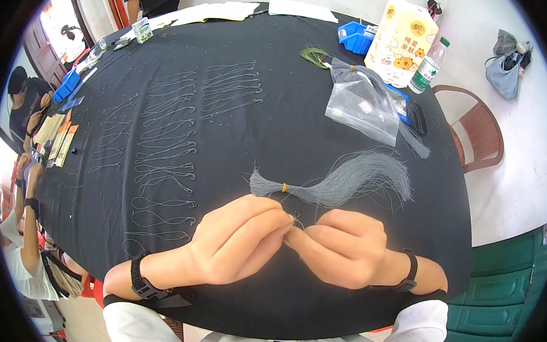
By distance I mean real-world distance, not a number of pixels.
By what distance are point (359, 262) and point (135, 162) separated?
0.385 m

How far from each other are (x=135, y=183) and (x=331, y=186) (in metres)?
0.352

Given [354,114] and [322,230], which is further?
[354,114]

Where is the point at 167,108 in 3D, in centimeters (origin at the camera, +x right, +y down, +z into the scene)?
(-23.0, -13.7, 34.7)

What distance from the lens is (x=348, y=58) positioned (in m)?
0.466

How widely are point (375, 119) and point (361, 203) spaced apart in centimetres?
17.1

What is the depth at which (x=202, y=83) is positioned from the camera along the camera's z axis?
37.9 centimetres

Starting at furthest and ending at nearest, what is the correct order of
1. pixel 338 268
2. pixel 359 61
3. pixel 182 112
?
pixel 359 61 > pixel 182 112 > pixel 338 268

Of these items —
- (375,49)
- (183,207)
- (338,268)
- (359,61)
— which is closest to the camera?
(338,268)

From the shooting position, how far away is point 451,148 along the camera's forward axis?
35.7cm

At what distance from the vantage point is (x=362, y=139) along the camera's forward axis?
34.5 centimetres

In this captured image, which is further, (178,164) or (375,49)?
(375,49)

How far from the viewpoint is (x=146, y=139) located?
0.314m

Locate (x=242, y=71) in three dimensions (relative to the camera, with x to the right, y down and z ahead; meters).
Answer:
(-0.075, -0.236, 0.398)

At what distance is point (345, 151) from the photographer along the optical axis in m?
0.333

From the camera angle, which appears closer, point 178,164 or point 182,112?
point 178,164

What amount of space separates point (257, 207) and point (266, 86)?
0.331m

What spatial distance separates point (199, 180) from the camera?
29.3 centimetres

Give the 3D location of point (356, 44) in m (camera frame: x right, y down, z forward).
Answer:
(0.247, -0.385, 0.434)

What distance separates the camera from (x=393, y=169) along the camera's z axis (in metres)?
0.321

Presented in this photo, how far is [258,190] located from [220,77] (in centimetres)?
28.6

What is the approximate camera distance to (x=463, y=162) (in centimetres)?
64.5

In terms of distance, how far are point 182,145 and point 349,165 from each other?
30.7 centimetres
